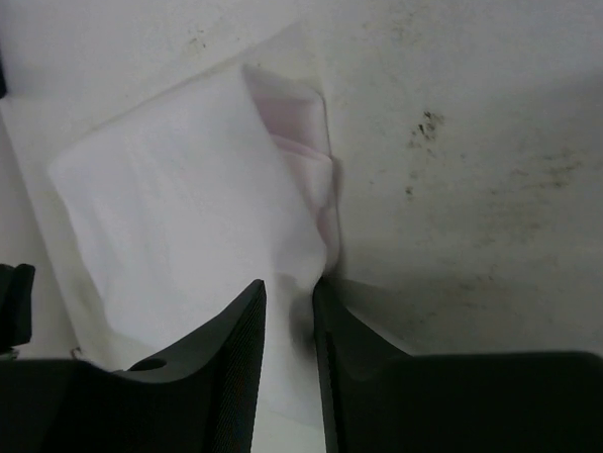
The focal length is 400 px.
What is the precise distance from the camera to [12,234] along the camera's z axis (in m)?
0.679

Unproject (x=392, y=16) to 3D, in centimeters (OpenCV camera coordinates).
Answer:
(2.3, -5.3, 10.0)

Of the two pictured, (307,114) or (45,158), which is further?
(45,158)

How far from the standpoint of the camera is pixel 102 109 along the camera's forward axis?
27.1 centimetres

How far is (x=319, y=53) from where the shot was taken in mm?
120

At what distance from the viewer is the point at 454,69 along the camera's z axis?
0.092m

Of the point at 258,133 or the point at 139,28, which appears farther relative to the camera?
the point at 139,28

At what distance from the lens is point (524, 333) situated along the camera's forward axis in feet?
0.316

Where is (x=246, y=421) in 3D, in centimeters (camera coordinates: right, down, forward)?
(-1.5, 5.3, 10.6)

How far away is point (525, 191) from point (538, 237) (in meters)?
0.011

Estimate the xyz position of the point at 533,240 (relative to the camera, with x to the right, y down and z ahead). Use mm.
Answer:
(53, 3, 89)

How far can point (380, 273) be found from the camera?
126 millimetres

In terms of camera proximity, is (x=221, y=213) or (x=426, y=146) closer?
(x=426, y=146)

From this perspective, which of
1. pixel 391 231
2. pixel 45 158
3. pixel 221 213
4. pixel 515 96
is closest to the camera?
pixel 515 96

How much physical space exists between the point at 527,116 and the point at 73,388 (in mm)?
92

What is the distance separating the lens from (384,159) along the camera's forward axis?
0.113 meters

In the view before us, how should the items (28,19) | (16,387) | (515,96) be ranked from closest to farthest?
(16,387) < (515,96) < (28,19)

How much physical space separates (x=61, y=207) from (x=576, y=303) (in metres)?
0.513

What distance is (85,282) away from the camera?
0.481 meters

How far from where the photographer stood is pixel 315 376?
15.9cm

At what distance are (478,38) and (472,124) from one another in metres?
0.018

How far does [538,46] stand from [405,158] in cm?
3.9

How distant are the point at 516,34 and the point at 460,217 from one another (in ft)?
0.138
